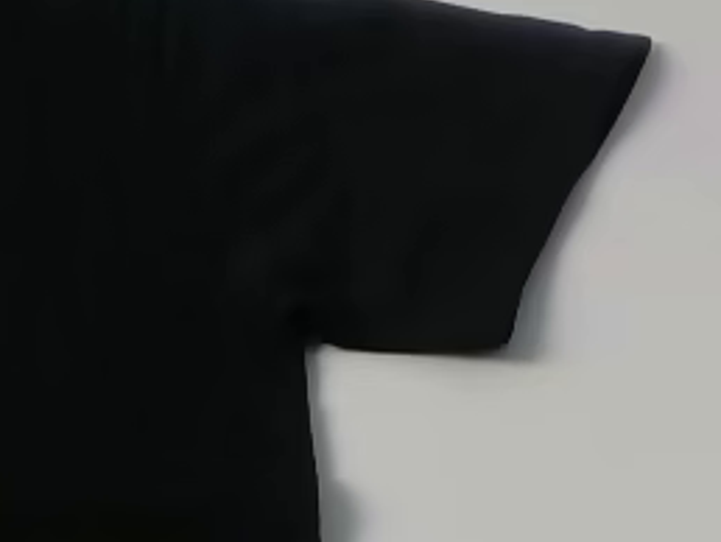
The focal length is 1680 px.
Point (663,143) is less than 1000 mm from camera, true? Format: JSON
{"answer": true}

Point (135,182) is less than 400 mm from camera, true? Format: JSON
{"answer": false}

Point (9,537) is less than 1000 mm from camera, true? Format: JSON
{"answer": true}

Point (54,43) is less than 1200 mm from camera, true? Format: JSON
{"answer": true}

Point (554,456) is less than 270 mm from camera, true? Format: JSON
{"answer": false}

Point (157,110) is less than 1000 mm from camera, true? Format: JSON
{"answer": true}

